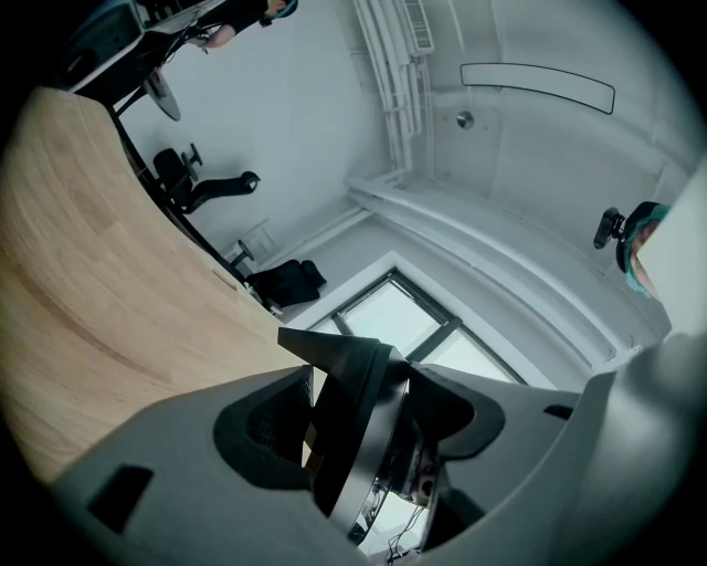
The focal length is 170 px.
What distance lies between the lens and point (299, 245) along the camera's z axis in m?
1.980

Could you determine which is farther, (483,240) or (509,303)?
(509,303)

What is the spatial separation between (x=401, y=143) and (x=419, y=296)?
2.003 meters

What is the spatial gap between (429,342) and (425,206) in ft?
4.000

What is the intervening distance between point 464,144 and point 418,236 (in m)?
1.469

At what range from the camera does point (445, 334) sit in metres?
1.416

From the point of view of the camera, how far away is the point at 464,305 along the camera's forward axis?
1.303 meters

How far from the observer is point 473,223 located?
1081 millimetres

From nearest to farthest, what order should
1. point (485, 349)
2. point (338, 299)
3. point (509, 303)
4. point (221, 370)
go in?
1. point (221, 370)
2. point (509, 303)
3. point (485, 349)
4. point (338, 299)

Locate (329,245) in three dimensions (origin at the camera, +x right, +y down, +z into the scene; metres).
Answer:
(-0.389, -0.513, 2.204)

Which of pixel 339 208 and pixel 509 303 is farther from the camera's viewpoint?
pixel 339 208

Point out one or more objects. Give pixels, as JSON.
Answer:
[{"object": "telephone", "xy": [350, 426]}]

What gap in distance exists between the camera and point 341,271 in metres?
1.874

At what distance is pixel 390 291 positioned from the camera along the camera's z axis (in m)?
1.950

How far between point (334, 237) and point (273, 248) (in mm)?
842

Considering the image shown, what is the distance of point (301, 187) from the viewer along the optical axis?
1.898 meters

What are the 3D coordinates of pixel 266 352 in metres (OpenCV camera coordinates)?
(-0.289, 0.214, 0.469)

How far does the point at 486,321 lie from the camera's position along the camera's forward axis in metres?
1.163
